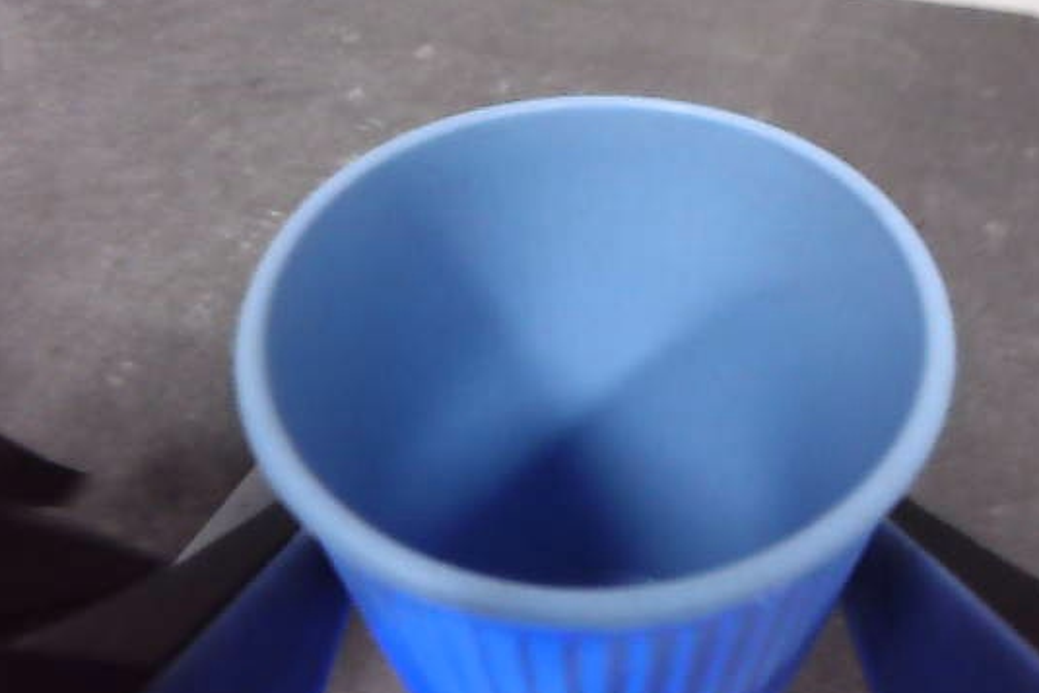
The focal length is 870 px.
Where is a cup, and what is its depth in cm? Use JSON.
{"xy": [597, 365], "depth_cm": 14.3}
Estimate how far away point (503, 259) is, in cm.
12.6
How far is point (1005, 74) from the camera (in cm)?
59.0
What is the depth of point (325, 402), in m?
0.101
